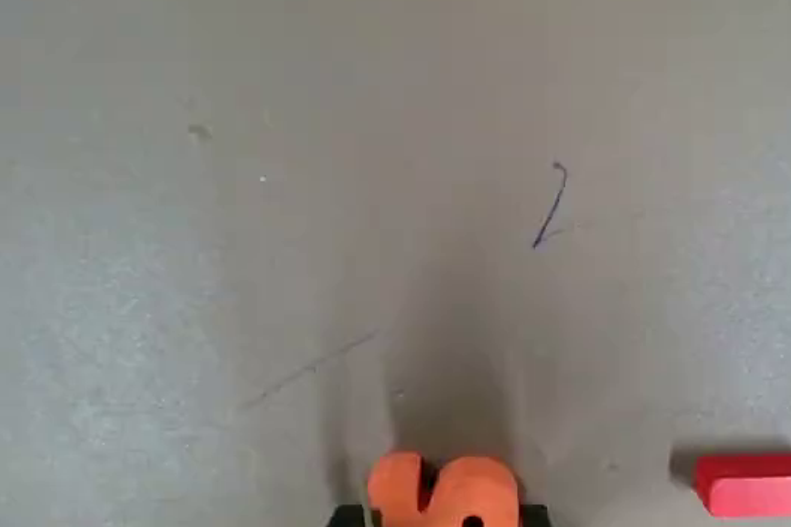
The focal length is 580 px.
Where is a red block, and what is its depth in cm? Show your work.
Position in the image: (736, 485)
Endpoints: (764, 454), (764, 515)
Size in the image = 515 - 454 = 61 px
Real size ~ 1.6 cm
Depth = focal length * real size / size in the image = 580 * 1.6 / 61 = 15.2 cm
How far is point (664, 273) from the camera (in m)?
0.146
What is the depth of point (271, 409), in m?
0.156
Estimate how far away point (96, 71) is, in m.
0.134
